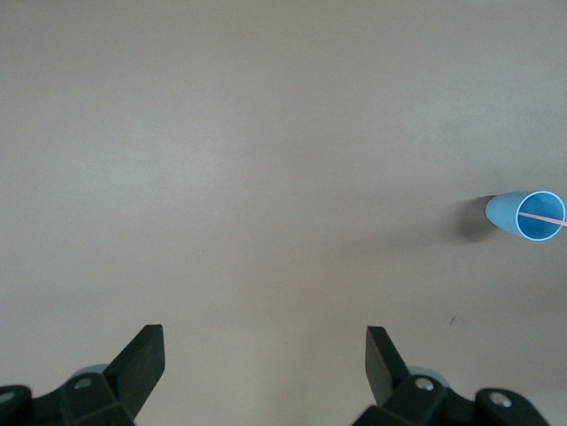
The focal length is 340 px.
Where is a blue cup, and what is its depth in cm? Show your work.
Pixel: (542, 203)
Endpoints: (525, 192), (525, 237)
Apparent span = 237 - 192 = 45 px
True span ≈ 7.6 cm
Distance from the camera = focal length · true span / apparent span = 340 · 7.6 / 45 = 57.4 cm
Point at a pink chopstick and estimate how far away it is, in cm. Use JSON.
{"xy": [528, 215], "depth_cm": 57.1}
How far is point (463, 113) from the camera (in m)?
0.610
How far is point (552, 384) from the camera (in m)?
0.670
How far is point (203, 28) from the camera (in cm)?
59.0
